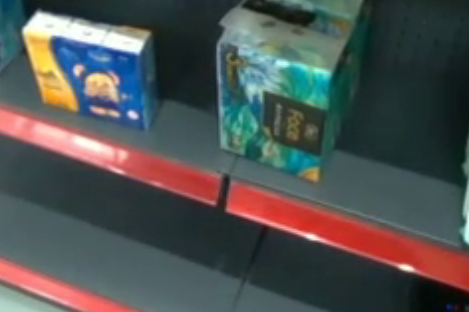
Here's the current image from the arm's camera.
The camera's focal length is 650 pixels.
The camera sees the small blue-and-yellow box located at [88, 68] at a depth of 80.2 cm.
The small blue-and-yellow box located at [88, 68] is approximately 16.0 cm in width.
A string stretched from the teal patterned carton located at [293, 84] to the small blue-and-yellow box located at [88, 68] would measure 26.1 cm.
